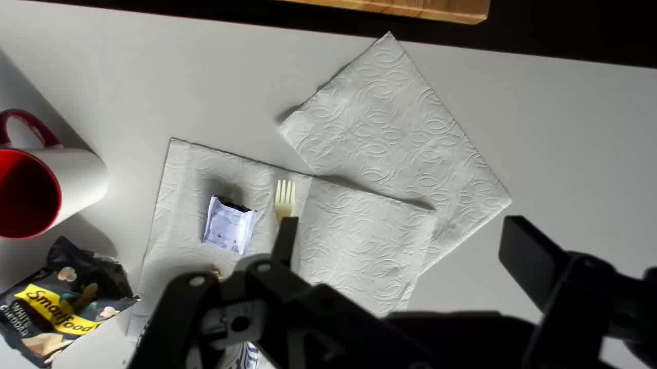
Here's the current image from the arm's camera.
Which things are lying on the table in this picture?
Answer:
a red and white mug, a black snack bag, paper napkins, a small white packet, a pale yellow fork
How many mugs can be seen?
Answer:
one
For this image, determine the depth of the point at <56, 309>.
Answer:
439 mm
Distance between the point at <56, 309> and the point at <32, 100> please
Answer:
248 mm
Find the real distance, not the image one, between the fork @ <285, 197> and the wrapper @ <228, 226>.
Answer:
79 mm
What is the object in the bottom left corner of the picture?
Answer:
a black and yellow snack bag
